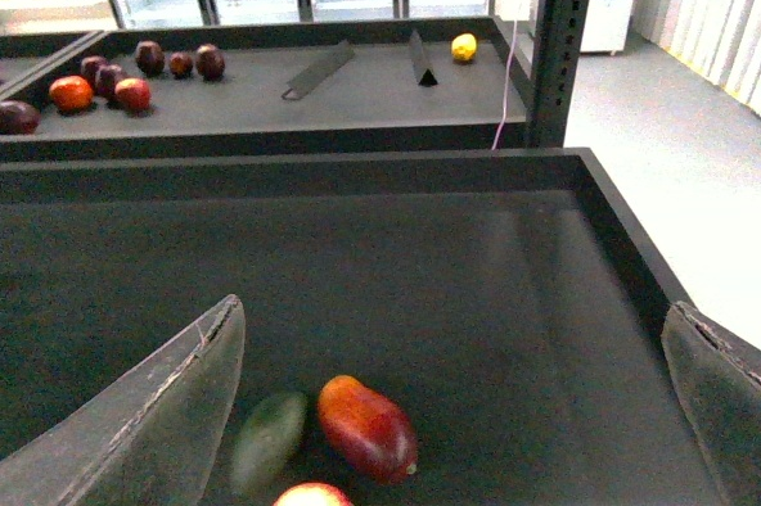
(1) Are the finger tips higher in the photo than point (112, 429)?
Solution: yes
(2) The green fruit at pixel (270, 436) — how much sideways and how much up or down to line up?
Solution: left by 13.6 centimeters; down by 34.2 centimeters
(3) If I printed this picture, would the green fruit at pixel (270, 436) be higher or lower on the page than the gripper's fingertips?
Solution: lower
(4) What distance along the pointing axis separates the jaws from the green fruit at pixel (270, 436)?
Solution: 21.7 centimeters
